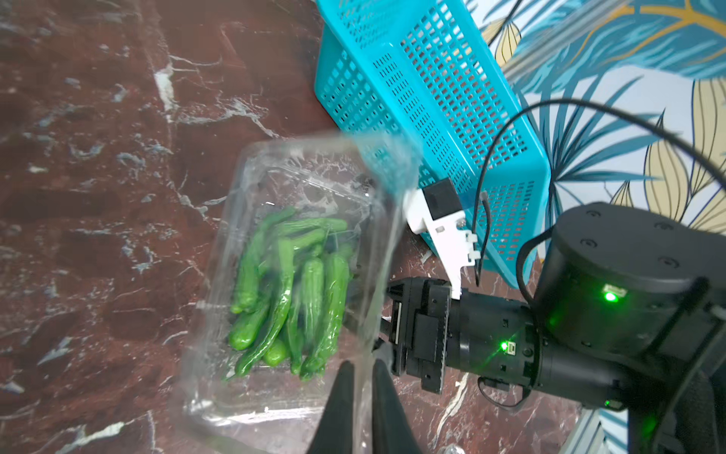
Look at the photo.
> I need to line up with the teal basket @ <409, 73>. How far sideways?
For the fingers to line up with the teal basket @ <409, 73>, the hand should shift 7.9 centimeters right.
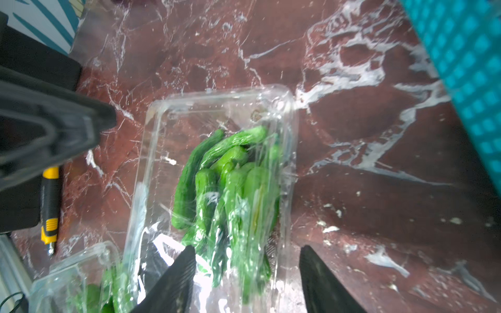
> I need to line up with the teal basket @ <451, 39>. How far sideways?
For the fingers to line up with the teal basket @ <451, 39>, the hand should shift 11.9 centimeters right.
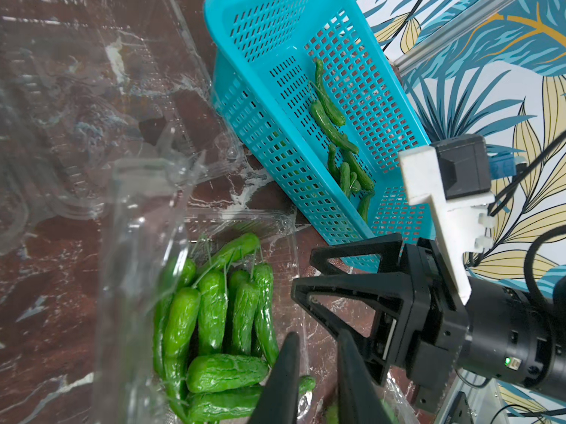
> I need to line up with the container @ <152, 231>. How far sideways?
For the fingers to line up with the container @ <152, 231>, the hand should shift 14.5 centimeters left.
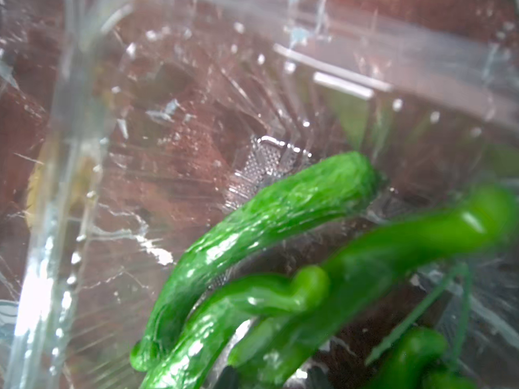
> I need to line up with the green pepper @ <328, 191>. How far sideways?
For the fingers to line up with the green pepper @ <328, 191>, the hand should shift 1.7 centimeters right.
